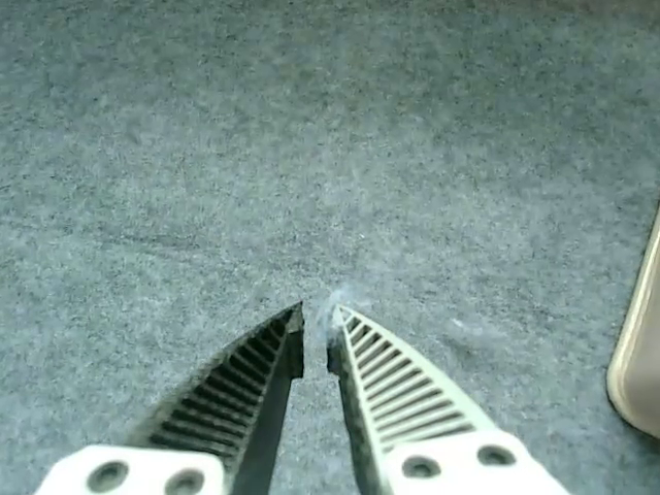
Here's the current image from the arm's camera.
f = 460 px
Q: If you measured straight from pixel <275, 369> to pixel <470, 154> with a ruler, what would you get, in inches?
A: Just about 7.2 inches.
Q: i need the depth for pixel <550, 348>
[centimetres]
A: Depth: 20.9 centimetres.
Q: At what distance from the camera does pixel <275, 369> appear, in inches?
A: About 4.3 inches from the camera.
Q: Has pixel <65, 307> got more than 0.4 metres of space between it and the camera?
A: nope
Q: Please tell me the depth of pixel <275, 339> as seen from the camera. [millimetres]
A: It's roughly 119 millimetres from the lens.
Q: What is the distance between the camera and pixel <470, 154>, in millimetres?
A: About 248 millimetres.
